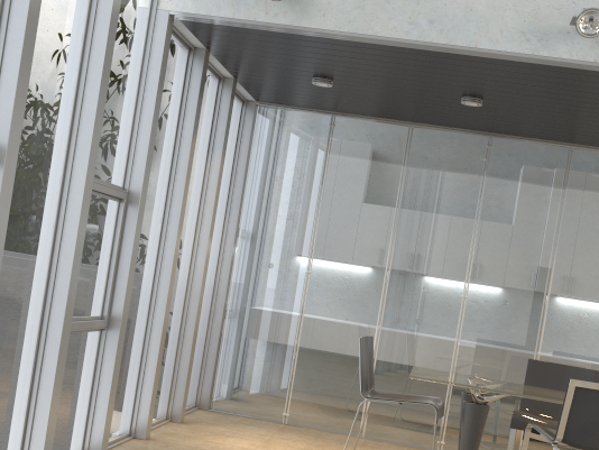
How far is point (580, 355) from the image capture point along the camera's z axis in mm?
8134

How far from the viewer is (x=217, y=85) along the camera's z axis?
7745mm

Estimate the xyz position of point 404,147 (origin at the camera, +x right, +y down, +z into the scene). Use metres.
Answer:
(0.89, -0.65, 8.50)

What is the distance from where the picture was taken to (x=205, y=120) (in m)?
7.56

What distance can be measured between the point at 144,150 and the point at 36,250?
130cm

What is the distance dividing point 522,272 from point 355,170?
1.64 metres

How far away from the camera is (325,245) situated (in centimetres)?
849

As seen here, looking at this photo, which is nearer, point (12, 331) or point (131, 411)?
point (12, 331)

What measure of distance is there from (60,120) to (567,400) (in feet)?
11.0

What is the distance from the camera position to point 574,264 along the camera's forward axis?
8216 millimetres

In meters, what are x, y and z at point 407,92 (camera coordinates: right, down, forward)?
(0.77, -0.94, 7.21)

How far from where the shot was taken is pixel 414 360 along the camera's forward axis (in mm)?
8327

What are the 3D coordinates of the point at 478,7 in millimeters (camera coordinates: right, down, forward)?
(1006, -1219, 5703)

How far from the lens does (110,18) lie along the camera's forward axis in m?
5.05

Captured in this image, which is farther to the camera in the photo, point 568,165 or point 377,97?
point 568,165

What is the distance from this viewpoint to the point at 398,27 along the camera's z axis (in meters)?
5.76

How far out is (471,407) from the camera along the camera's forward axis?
6.54 meters

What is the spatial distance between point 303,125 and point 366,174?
689mm

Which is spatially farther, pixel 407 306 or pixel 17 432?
pixel 407 306

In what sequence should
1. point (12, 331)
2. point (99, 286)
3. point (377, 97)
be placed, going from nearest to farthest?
1. point (12, 331)
2. point (99, 286)
3. point (377, 97)

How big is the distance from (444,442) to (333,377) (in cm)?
108

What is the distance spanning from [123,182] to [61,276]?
3.50 ft

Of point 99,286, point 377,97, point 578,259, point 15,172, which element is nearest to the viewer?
point 15,172
